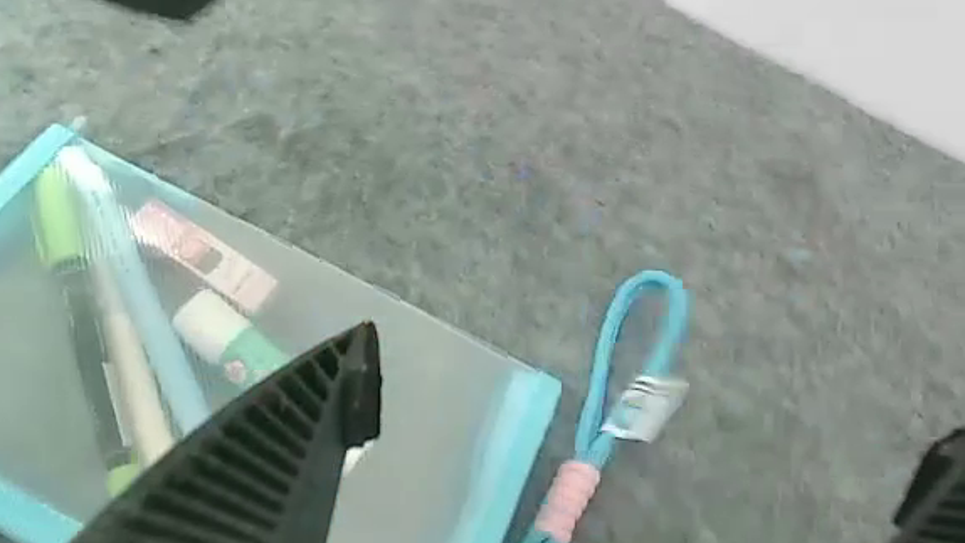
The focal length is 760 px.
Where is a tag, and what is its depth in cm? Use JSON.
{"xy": [649, 400], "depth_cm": 30.4}
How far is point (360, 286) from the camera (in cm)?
30.2
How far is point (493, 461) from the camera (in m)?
0.277
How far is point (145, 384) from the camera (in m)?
0.266
